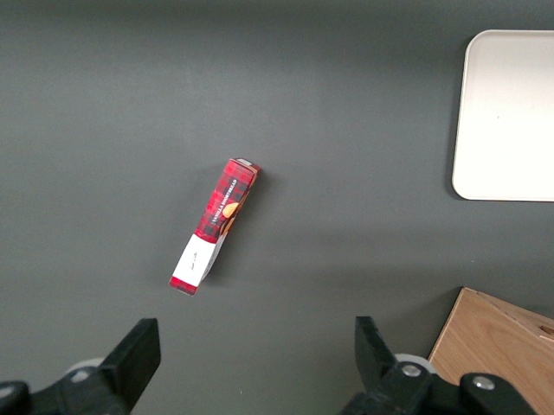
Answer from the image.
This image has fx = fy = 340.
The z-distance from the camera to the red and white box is 468 millimetres.
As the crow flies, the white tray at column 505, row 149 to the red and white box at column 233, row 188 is 450 millimetres.
